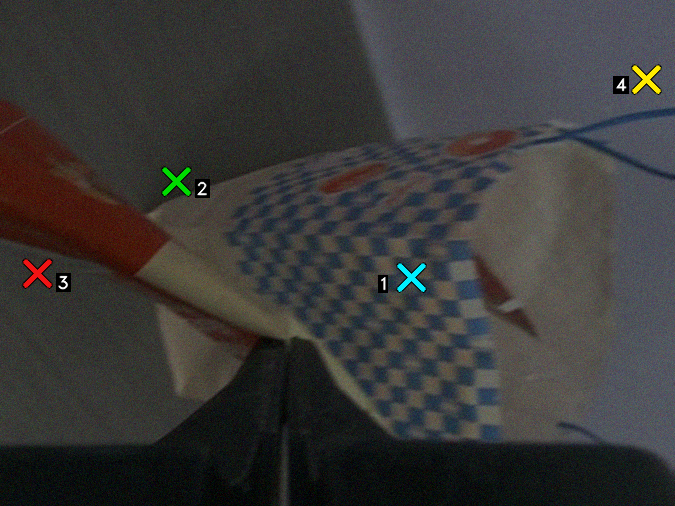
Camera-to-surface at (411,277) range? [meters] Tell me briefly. About 0.316 metres from the camera.
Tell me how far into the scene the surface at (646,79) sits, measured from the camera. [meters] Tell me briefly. 0.579 metres.
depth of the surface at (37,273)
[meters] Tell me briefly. Somewhere near 0.390 metres.
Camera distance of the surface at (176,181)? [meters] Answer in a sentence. The camera is 0.481 metres from the surface at (176,181).
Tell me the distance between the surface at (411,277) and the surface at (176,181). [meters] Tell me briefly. 0.249 metres or so.
